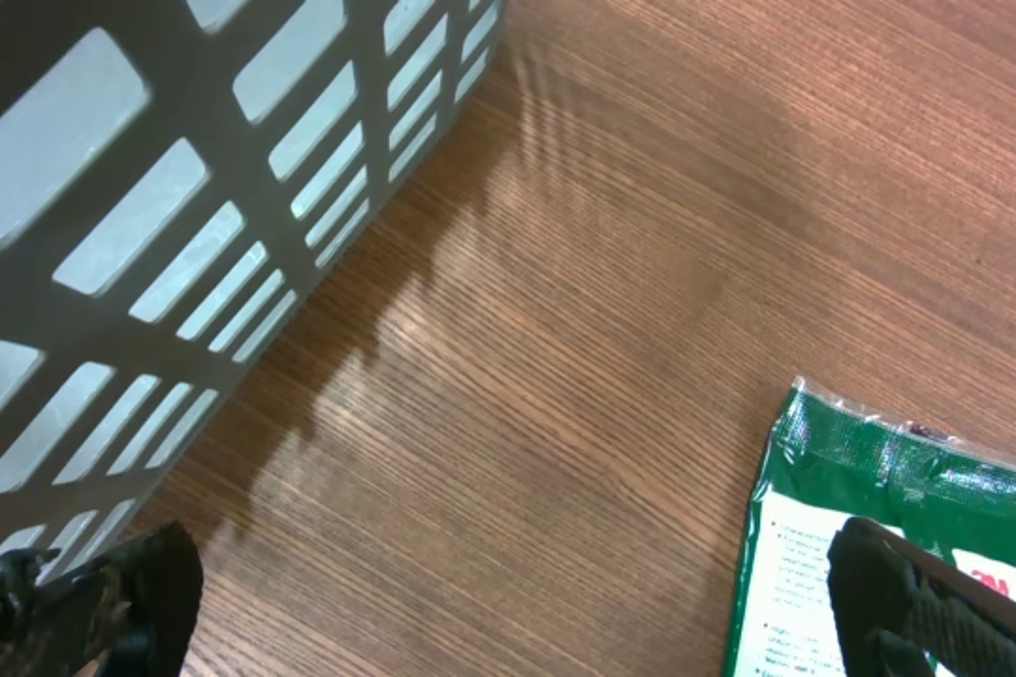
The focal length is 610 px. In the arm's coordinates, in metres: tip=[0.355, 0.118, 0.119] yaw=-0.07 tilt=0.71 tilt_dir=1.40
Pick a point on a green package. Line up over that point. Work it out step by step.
Green package: pixel (992, 510)
Where the gripper would land: (485, 521)
Gap right in the image ≈ 0.199 m
Gap up in the image ≈ 0.005 m
Image right, in the arm's axes = (cos(yaw), sin(yaw)) = (cos(-0.07), sin(-0.07)) = (0.998, -0.070)
Image up, in the arm's axes = (-sin(yaw), cos(yaw)) = (0.070, 0.998)
Move = gap right * image right + gap up * image up = 0.199 * (0.998, -0.070) + 0.005 * (0.070, 0.998) = (0.199, -0.009) m
Goal = tip + move = (0.355, 0.118) + (0.199, -0.009) = (0.554, 0.109) m
Distance to move = sqrt(0.199^2 + (-0.009)^2) = 0.199 m
Lined up already (within 0.02 m)? 0.199 >= 0.02, so no
